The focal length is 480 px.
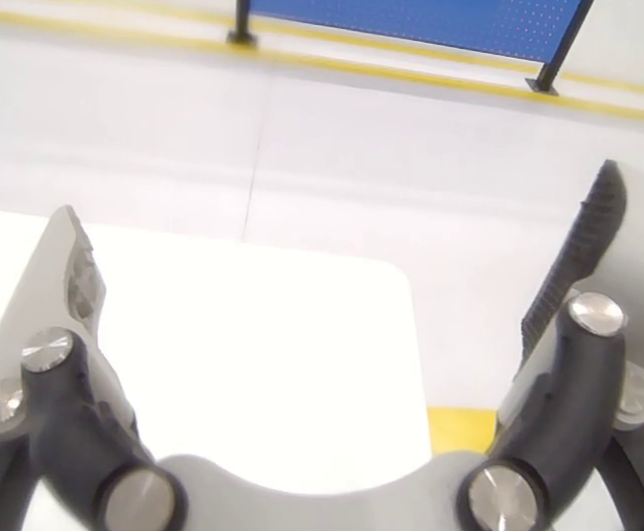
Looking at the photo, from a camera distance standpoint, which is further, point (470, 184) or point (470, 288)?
point (470, 184)

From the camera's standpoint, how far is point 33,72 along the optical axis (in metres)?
1.611

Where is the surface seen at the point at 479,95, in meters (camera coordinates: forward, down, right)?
(1.921, -0.715, 0.668)

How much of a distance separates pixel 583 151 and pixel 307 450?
183.5 cm

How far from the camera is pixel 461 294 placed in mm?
1287

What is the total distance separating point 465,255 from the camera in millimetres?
1371

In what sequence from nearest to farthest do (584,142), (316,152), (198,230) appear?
(198,230), (316,152), (584,142)

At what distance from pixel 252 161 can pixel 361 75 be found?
0.707 metres

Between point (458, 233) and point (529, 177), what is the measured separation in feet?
1.443

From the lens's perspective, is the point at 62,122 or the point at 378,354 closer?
the point at 378,354

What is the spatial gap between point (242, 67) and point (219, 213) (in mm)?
774

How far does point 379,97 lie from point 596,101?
107.7cm

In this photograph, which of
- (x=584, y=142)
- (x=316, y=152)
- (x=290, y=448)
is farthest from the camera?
(x=584, y=142)

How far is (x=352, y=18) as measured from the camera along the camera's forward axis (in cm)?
192.5

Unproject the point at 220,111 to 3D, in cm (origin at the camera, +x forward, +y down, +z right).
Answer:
(162.2, -53.4, -35.3)

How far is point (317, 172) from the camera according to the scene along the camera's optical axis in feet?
4.922

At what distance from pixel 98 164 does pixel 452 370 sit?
112.5cm

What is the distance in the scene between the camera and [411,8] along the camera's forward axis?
188.4 cm

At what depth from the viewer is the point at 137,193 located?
1.346 m

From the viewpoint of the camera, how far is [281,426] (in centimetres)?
38.3

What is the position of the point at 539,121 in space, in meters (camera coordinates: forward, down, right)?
(1.868, -0.587, 0.901)

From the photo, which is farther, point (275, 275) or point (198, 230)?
point (198, 230)

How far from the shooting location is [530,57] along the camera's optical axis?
2047mm
